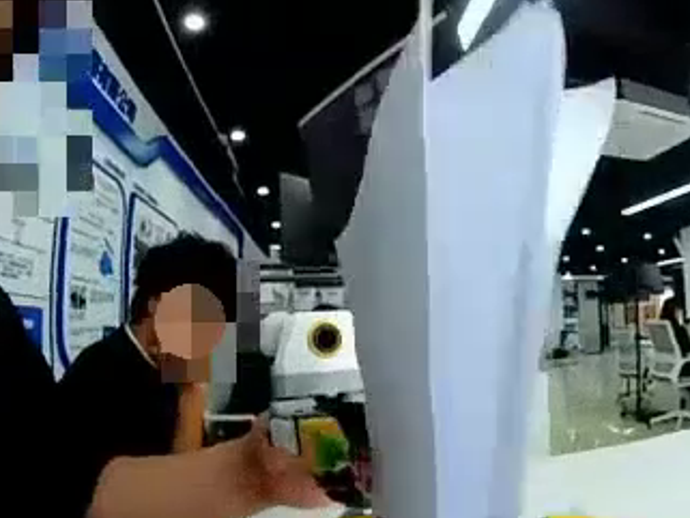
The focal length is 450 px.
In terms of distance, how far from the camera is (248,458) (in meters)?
0.363

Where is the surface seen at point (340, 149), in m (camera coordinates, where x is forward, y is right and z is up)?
(1.108, -0.018, 0.271)

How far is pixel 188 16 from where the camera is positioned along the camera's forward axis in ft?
8.076

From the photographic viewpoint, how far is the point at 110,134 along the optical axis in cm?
235.4

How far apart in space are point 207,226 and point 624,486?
14.573 ft

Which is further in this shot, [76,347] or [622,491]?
[76,347]

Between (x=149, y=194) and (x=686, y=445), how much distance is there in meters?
3.262

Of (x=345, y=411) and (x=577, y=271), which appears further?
(x=577, y=271)

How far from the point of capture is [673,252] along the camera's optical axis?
484.2 cm

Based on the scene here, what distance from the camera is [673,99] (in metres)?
2.545

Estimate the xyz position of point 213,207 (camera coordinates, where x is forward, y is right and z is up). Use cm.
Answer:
(475.1, -143.2, 57.0)

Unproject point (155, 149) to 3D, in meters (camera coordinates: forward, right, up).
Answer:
(3.087, -1.426, 0.819)

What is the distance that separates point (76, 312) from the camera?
200.0 centimetres

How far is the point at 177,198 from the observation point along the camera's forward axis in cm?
360.8

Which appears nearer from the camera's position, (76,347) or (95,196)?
(76,347)

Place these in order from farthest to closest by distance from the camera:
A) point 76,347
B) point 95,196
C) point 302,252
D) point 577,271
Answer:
1. point 577,271
2. point 95,196
3. point 76,347
4. point 302,252

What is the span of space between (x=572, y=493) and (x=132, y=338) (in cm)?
84.6

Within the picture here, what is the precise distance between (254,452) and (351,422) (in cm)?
11.9

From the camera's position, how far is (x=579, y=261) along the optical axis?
15.926 feet

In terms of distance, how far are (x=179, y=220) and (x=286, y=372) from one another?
367.3cm

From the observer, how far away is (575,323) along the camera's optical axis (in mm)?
4669

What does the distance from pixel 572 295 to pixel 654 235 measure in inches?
59.24

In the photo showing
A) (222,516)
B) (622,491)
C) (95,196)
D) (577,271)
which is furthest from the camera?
(577,271)
